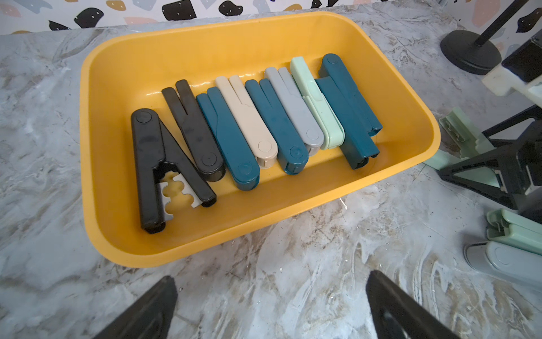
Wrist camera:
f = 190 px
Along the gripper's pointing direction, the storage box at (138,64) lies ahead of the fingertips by 20 cm.
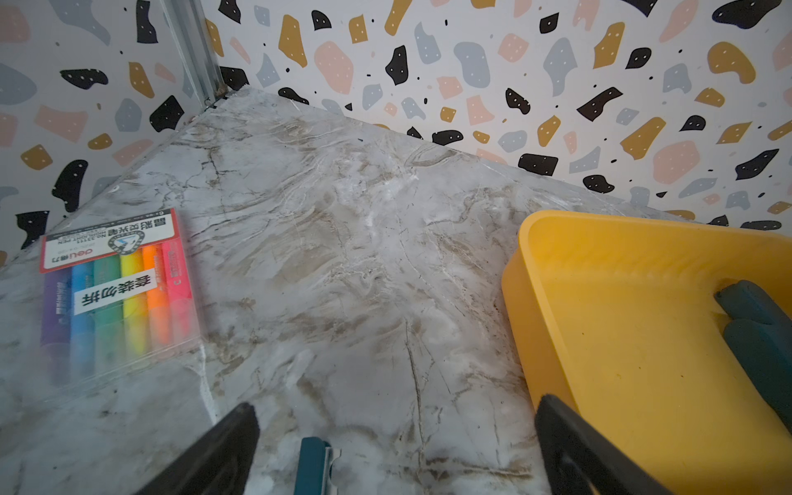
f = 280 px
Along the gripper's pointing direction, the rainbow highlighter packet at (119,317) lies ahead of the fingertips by 10 cm.
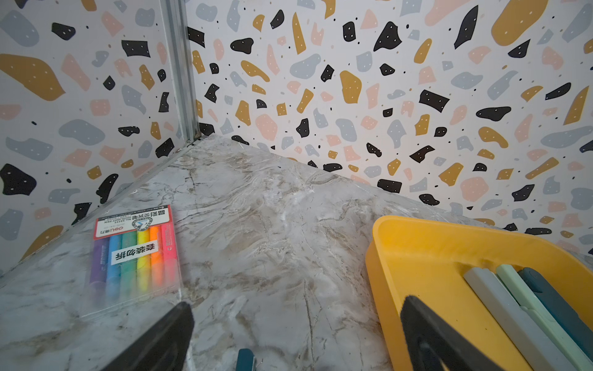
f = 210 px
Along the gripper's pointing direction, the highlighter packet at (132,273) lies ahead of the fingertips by 12 cm.
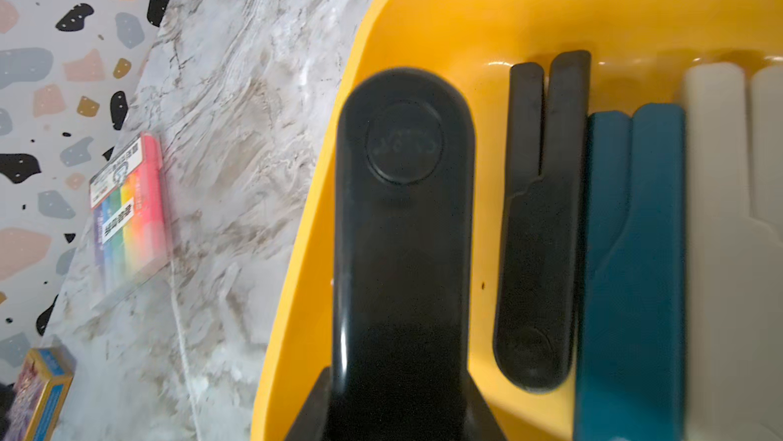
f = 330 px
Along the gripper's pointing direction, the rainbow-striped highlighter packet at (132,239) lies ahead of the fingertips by 19 cm.
